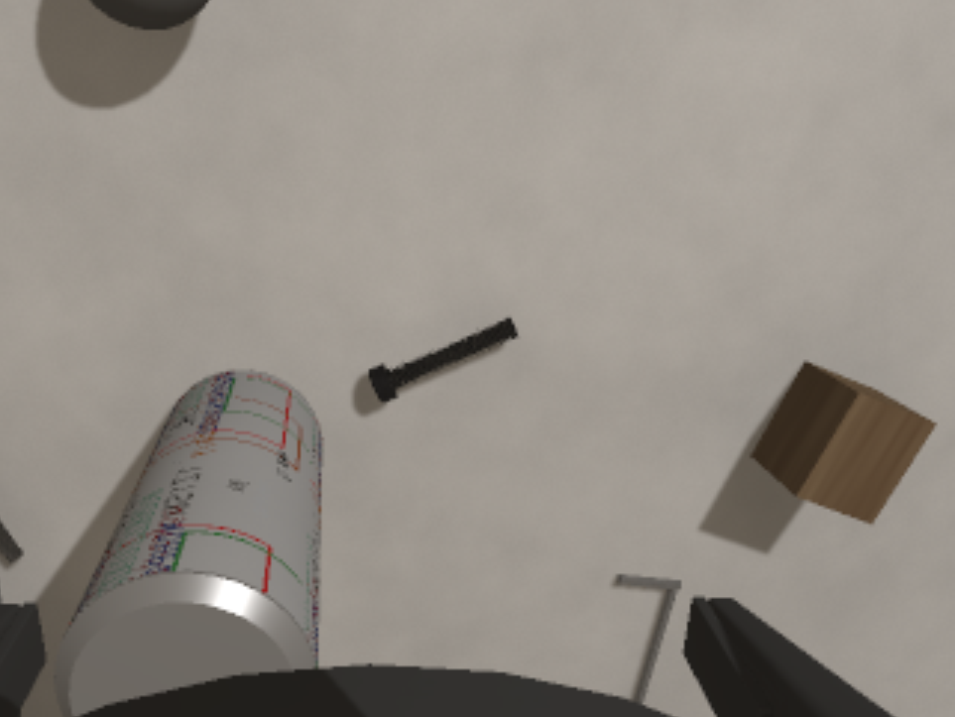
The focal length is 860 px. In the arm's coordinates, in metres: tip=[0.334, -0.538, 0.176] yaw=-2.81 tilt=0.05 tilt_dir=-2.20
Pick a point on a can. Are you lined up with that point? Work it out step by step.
Can: at (206, 551)
Where the gripper would land: (345, 298)
Gap right in the image: about -0.030 m
Gap up in the image: about -0.022 m
Image right, in the arm's axes = (cos(yaw), sin(yaw)) = (cos(-2.81), sin(-2.81)) = (-0.946, -0.326)
Image up, in the arm's axes = (-sin(yaw), cos(yaw)) = (0.326, -0.946)
Move = gap right * image right + gap up * image up = -0.030 * (-0.946, -0.326) + (-0.022) * (0.326, -0.946) = (0.021, 0.031) m
Goal = tip + move = (0.334, -0.538) + (0.021, 0.031) = (0.355, -0.507) m
Distance to move = sqrt(0.021^2 + 0.031^2) = 0.037 m
Lined up (within 0.02 m)? 0.037 >= 0.02, so no
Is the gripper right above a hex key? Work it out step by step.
Hex key: at (658, 629)
Where the gripper would land: (345, 298)
Gap right in the image: about 0.120 m
Gap up in the image: about -0.131 m
Image right, in the arm's axes = (cos(yaw), sin(yaw)) = (cos(-2.81), sin(-2.81)) = (-0.946, -0.326)
Image up, in the arm's axes = (-sin(yaw), cos(yaw)) = (0.326, -0.946)
Move = gap right * image right + gap up * image up = 0.120 * (-0.946, -0.326) + (-0.131) * (0.326, -0.946) = (-0.156, 0.085) m
Goal = tip + move = (0.334, -0.538) + (-0.156, 0.085) = (0.178, -0.453) m
Distance to move = sqrt((-0.156)^2 + 0.085^2) = 0.178 m
Lined up (within 0.02 m)? 0.178 >= 0.02, so no
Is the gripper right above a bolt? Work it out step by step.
Bolt: at (453, 352)
Where the gripper would land: (345, 298)
Gap right in the image: about 0.036 m
Gap up in the image: about -0.016 m
Image right, in the arm's axes = (cos(yaw), sin(yaw)) = (cos(-2.81), sin(-2.81)) = (-0.946, -0.326)
Image up, in the arm's axes = (-sin(yaw), cos(yaw)) = (0.326, -0.946)
Move = gap right * image right + gap up * image up = 0.036 * (-0.946, -0.326) + (-0.016) * (0.326, -0.946) = (-0.039, 0.003) m
Goal = tip + move = (0.334, -0.538) + (-0.039, 0.003) = (0.295, -0.535) m
Distance to move = sqrt((-0.039)^2 + 0.003^2) = 0.039 m
Lined up (within 0.02 m)? 0.039 >= 0.02, so no
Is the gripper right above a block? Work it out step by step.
Block: at (840, 441)
Where the gripper would land: (345, 298)
Gap right in the image: about 0.159 m
Gap up in the image: about -0.040 m
Image right, in the arm's axes = (cos(yaw), sin(yaw)) = (cos(-2.81), sin(-2.81)) = (-0.946, -0.326)
Image up, in the arm's axes = (-sin(yaw), cos(yaw)) = (0.326, -0.946)
Move = gap right * image right + gap up * image up = 0.159 * (-0.946, -0.326) + (-0.040) * (0.326, -0.946) = (-0.163, -0.014) m
Goal = tip + move = (0.334, -0.538) + (-0.163, -0.014) = (0.171, -0.552) m
Distance to move = sqrt((-0.163)^2 + (-0.014)^2) = 0.164 m
Lined up (within 0.02 m)? 0.164 >= 0.02, so no
